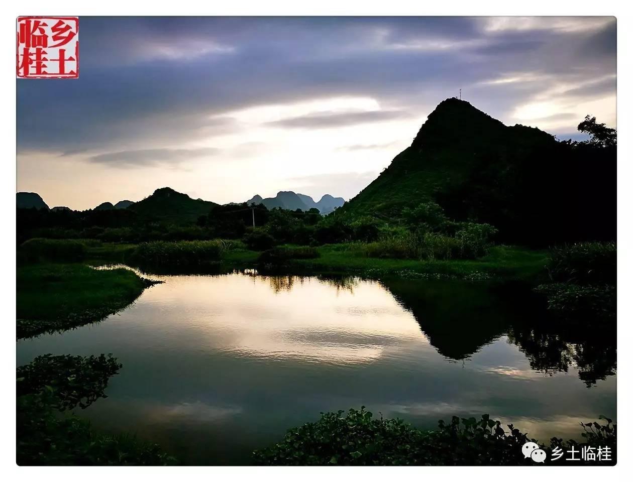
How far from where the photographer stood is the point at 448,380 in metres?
7.08

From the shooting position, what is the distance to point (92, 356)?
24.6 ft

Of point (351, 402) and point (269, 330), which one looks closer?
point (351, 402)

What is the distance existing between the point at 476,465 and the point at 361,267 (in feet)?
49.4

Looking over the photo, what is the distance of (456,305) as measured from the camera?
12.4 metres

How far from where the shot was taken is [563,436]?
5602 millimetres

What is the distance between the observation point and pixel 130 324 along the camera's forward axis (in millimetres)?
10344

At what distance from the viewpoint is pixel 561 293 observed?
12.1 metres

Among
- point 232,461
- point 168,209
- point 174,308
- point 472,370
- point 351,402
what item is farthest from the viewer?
point 168,209

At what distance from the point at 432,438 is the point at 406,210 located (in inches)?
937

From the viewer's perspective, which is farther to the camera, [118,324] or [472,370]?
[118,324]

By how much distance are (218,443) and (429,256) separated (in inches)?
624

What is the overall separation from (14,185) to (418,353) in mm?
6828

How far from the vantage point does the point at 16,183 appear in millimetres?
5492

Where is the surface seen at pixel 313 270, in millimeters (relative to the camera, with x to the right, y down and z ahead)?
(-124, 1315, 20297)

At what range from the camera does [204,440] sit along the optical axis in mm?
5359

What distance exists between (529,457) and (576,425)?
4.47 ft

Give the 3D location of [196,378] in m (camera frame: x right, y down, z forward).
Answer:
(-1.90, 2.17, 7.15)

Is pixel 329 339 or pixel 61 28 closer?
pixel 61 28

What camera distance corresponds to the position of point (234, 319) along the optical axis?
10969 mm

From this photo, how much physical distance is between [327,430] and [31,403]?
337 centimetres

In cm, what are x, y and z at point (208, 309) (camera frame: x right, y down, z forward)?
(-286, 182, 1205)

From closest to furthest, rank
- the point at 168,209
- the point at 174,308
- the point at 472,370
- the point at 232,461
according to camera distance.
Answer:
the point at 232,461 < the point at 472,370 < the point at 174,308 < the point at 168,209
